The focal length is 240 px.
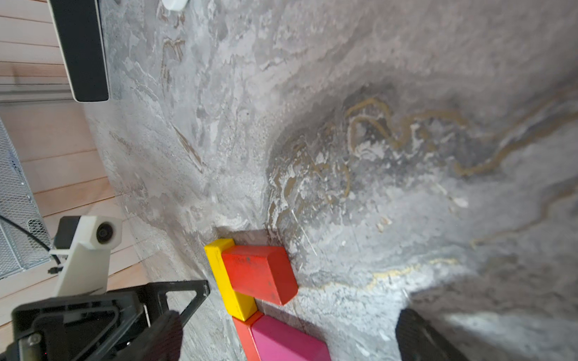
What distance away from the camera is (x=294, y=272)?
0.143m

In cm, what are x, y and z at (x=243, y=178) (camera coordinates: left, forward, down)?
(2.9, 15.3, -0.1)

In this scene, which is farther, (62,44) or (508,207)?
(62,44)

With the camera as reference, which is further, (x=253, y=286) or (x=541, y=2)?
(x=253, y=286)

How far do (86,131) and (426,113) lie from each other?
0.786 metres

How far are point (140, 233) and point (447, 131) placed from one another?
536 millimetres

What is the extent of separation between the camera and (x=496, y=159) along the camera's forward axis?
64 millimetres

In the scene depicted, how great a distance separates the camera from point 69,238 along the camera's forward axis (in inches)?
8.85

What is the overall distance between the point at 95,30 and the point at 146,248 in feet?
1.134

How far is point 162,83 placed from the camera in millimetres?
202

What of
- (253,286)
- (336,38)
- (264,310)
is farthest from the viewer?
(264,310)

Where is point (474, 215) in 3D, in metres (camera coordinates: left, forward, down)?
(-0.056, 0.070, 0.010)

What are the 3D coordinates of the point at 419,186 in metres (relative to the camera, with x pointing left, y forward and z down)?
(-0.044, 0.080, 0.002)

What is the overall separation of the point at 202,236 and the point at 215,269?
0.171 ft

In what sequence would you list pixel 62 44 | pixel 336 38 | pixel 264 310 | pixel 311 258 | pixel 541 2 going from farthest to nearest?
1. pixel 62 44
2. pixel 264 310
3. pixel 311 258
4. pixel 336 38
5. pixel 541 2

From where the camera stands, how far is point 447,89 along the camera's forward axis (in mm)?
68

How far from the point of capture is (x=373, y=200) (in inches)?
3.66

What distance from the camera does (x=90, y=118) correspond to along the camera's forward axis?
50.3 centimetres

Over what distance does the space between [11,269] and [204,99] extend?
587mm

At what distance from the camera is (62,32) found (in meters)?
0.262

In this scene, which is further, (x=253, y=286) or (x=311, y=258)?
(x=253, y=286)

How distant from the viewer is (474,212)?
0.071m

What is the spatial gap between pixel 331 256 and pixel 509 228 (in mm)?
70
